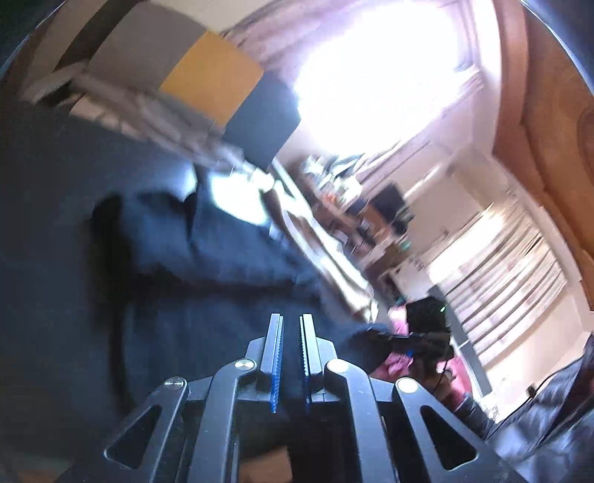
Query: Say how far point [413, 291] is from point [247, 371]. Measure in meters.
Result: 3.29
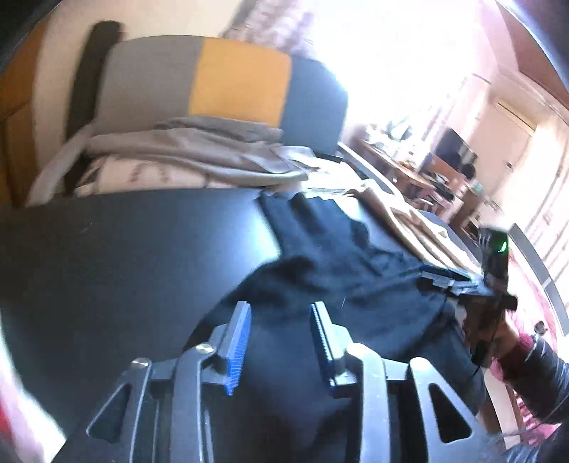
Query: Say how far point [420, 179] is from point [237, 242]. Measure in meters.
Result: 1.45
